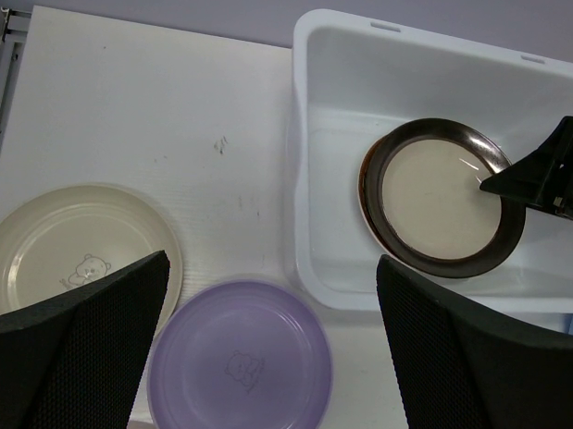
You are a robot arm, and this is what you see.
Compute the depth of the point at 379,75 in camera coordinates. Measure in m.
Approx. 0.464 metres
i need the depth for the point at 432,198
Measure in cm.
Approx. 52.1 centimetres
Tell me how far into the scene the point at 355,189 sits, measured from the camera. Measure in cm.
Approx. 50.5 centimetres
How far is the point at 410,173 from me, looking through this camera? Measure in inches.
Approx. 20.5 inches
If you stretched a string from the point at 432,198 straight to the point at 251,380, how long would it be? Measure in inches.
Approx. 13.7 inches
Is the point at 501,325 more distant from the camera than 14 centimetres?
No
